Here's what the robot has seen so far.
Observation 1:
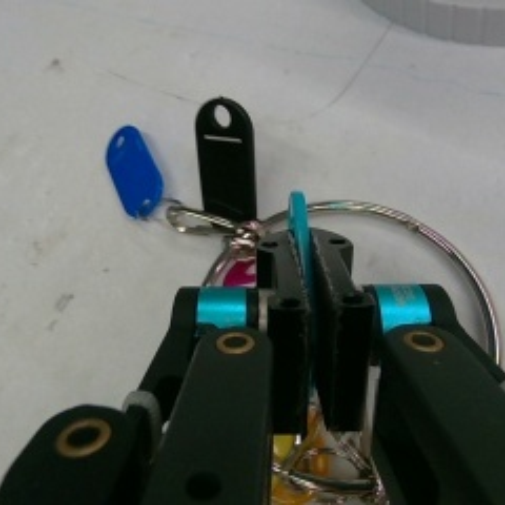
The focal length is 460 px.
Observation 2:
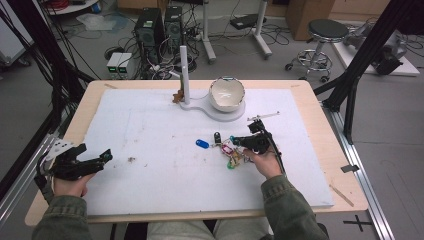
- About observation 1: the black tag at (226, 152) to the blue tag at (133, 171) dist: 6 centimeters
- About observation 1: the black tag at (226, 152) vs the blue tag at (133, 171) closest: the black tag
